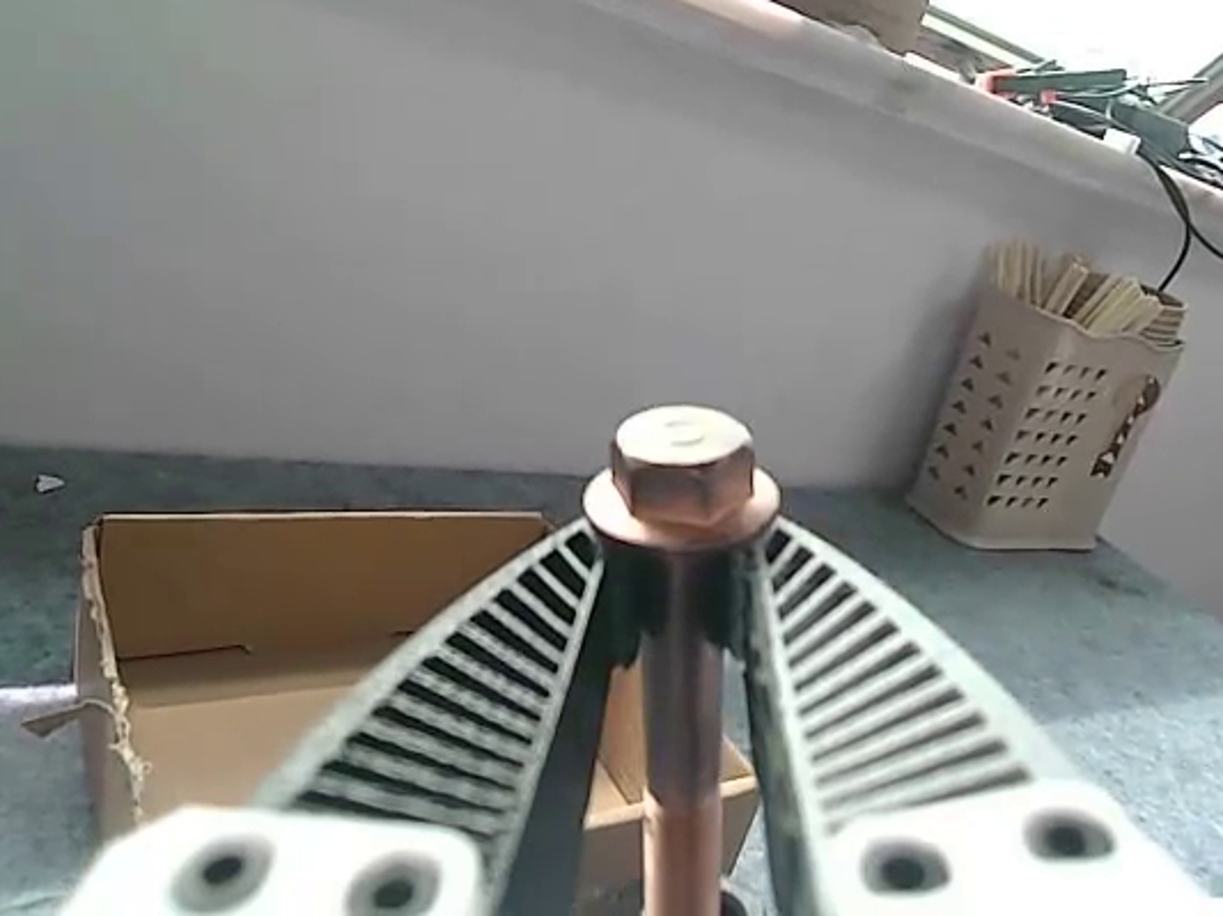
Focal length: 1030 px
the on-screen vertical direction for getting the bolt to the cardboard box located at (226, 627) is down
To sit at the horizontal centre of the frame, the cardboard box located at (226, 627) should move right.
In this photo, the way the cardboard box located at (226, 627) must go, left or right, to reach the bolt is right.
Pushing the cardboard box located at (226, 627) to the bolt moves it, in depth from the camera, closer
